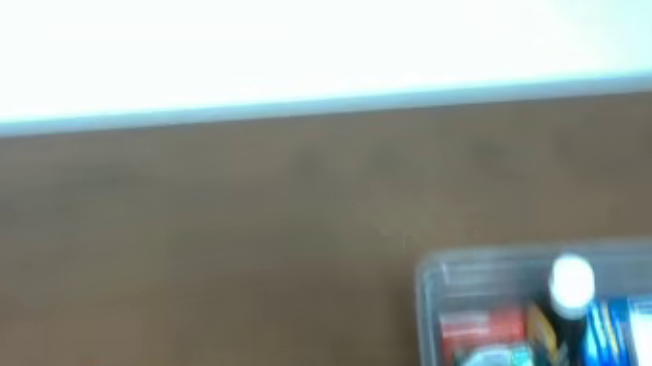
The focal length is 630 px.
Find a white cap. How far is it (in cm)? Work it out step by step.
Position in the image: (572, 280)
Edges: (571, 255), (571, 319)
Size in pixels = 319 - 255 = 64 px
Physical size ~ 4.6 cm
Depth = focal length * physical size / size in pixels = 630 * 4.6 / 64 = 45.3 cm
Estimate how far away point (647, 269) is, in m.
0.506
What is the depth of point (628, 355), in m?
0.485
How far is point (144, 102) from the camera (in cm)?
70.8
